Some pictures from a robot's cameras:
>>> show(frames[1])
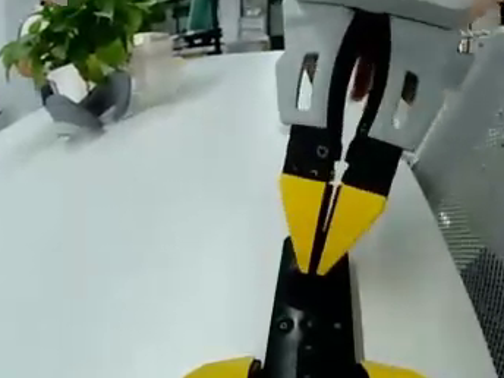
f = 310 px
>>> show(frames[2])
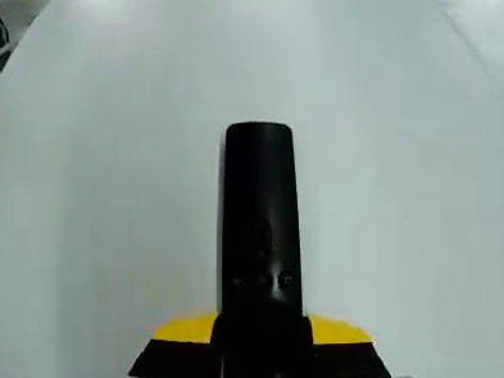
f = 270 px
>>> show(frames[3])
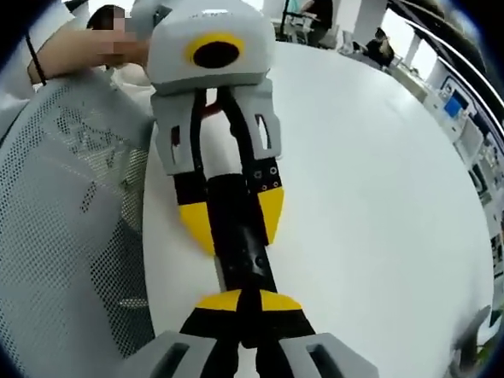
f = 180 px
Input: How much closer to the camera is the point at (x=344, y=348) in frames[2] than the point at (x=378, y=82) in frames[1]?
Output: 4.8 cm
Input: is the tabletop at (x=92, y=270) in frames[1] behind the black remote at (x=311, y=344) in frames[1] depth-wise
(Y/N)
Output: Y
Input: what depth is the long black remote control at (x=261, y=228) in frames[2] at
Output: Approximately 12.4 cm
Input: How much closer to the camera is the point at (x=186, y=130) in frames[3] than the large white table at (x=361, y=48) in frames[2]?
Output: 7.7 cm
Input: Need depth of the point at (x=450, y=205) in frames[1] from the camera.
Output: Approximately 23.1 cm
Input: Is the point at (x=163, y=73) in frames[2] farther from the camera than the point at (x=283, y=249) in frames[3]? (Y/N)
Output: Y
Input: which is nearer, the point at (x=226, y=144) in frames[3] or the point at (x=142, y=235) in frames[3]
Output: The point at (x=142, y=235) in frames[3]
